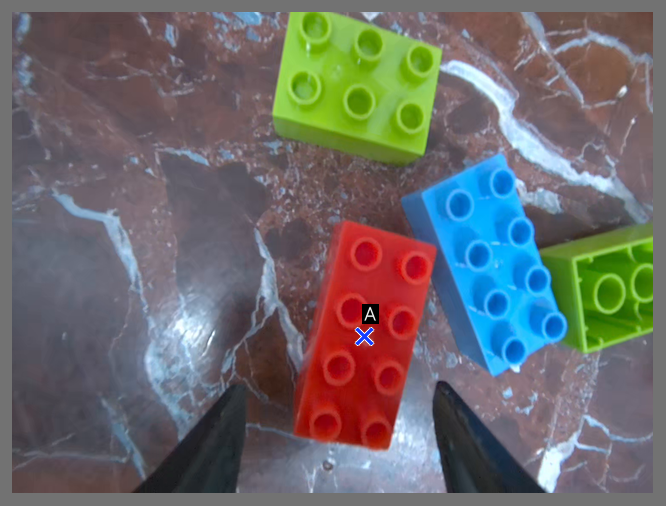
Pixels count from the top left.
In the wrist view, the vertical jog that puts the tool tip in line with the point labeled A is 2.3 cm up.
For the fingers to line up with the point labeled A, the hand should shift 0.9 cm right.
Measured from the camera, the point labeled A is 8.7 cm away.
